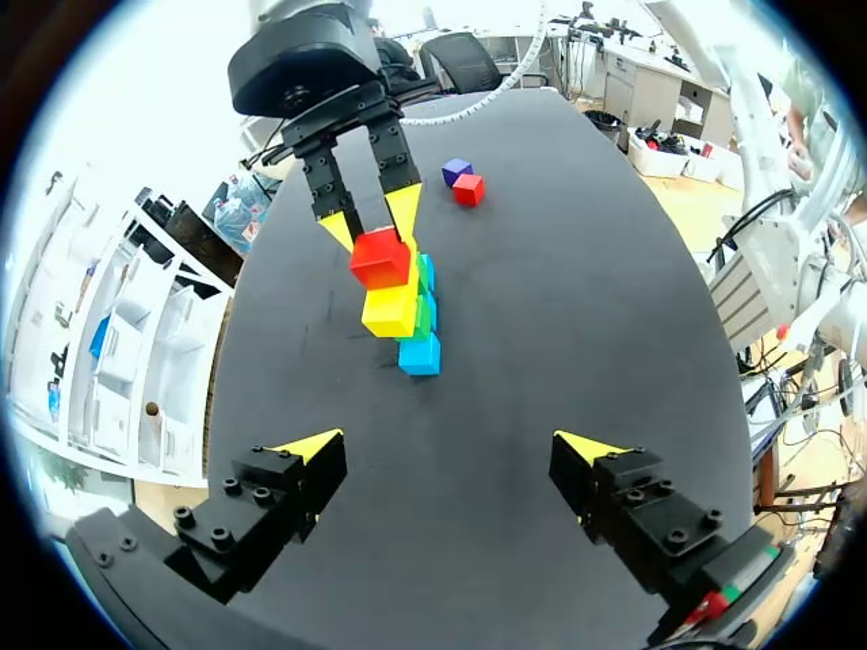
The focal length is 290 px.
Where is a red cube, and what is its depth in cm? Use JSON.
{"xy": [381, 256], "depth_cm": 17.2}
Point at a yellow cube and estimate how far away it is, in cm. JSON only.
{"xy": [389, 308], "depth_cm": 19.7}
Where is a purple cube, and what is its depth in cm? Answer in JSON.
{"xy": [455, 165], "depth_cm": 34.6}
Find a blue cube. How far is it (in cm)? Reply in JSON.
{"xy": [420, 355], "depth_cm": 24.0}
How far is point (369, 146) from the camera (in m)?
0.491
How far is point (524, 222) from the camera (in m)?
0.319
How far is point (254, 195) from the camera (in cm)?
154.1
